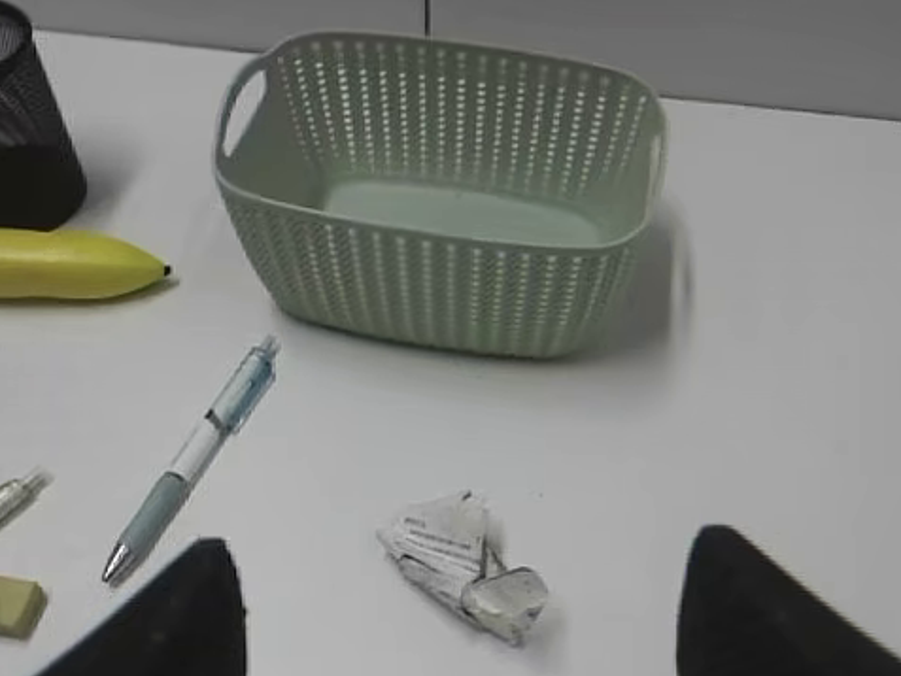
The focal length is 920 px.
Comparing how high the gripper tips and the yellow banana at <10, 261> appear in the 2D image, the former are lower.
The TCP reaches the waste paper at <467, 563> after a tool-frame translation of 0.4 cm right, 14.2 cm down and 22.1 cm forward.
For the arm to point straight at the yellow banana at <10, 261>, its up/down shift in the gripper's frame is 5.2 cm down.
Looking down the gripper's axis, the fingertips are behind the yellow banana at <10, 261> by 36.0 cm.
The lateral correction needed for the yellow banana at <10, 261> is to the left.
